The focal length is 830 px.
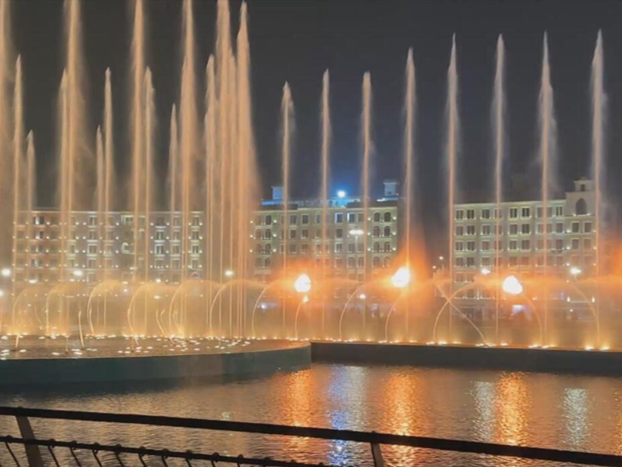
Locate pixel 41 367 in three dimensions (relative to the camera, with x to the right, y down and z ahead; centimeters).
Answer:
(-442, 220, 1362)

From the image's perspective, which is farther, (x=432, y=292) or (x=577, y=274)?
(x=577, y=274)

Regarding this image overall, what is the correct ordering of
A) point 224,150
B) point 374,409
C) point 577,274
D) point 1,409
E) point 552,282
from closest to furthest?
point 1,409 < point 374,409 < point 224,150 < point 552,282 < point 577,274

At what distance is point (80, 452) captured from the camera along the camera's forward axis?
823cm

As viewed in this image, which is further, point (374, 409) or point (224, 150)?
point (224, 150)

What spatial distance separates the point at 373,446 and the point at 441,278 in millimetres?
74684

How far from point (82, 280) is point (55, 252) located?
371 cm

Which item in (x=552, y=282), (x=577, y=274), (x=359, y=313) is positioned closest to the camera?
(x=359, y=313)

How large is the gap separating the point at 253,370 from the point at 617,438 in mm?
7446

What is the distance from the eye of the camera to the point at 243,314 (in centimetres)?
2644

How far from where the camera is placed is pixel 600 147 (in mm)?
24466

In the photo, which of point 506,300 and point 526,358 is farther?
point 506,300

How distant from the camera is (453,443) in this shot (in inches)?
150

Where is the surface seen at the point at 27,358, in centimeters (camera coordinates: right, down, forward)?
(-472, 208, 1384)

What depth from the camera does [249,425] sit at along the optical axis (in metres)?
4.15

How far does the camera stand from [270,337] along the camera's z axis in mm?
26233

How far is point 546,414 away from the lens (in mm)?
11224

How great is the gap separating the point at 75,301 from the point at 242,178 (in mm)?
29718

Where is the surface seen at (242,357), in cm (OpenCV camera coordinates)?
(-126, 229, 1533)

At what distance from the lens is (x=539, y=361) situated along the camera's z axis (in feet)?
56.4

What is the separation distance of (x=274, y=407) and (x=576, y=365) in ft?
26.3

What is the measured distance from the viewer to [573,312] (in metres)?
50.5

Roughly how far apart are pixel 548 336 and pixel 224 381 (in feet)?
41.4
